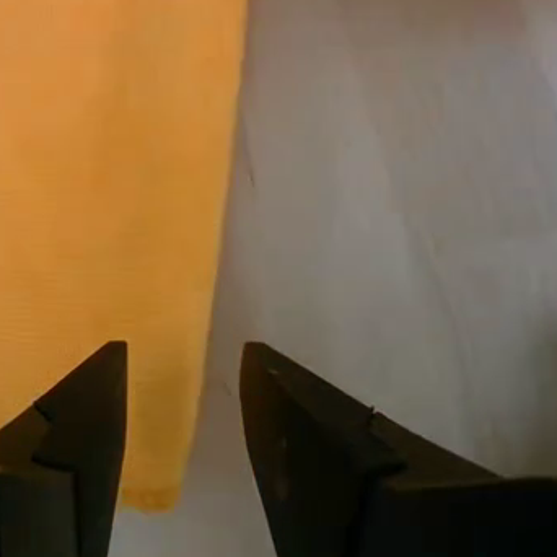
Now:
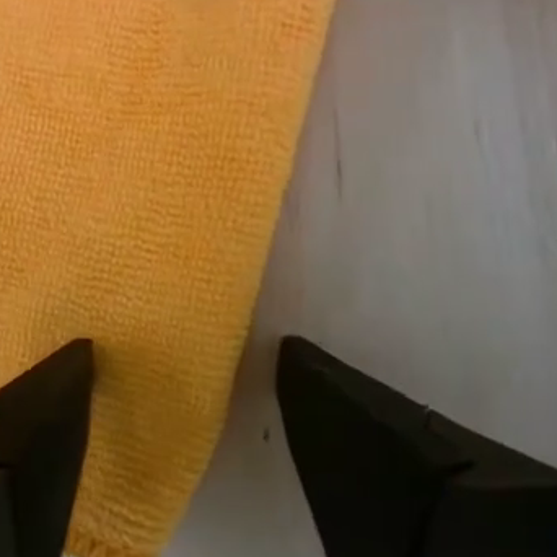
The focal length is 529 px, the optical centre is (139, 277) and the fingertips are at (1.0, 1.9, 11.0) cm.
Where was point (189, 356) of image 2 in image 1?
[172, 351]
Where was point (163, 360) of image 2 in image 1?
[153, 357]
